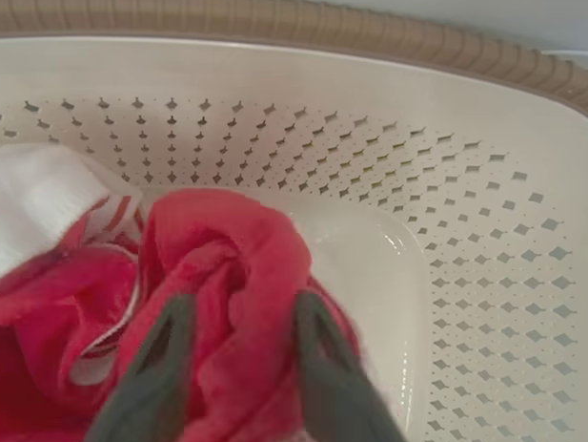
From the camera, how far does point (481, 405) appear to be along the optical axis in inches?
7.93

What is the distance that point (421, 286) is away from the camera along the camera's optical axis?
0.765 ft

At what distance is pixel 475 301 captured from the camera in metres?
0.207

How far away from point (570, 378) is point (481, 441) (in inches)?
1.93

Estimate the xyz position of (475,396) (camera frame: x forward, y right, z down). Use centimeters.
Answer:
(20.5, 7.7, 7.5)

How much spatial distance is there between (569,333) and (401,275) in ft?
0.269

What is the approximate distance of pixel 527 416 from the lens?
18.5cm

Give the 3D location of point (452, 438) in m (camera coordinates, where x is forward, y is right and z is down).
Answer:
(0.211, 0.070, 0.097)

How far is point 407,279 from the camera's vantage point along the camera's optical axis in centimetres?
23.9

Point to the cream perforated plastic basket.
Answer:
[207, 6]

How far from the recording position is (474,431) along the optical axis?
0.665 ft

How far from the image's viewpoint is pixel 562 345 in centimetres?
17.6

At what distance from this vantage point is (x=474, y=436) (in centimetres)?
20.2
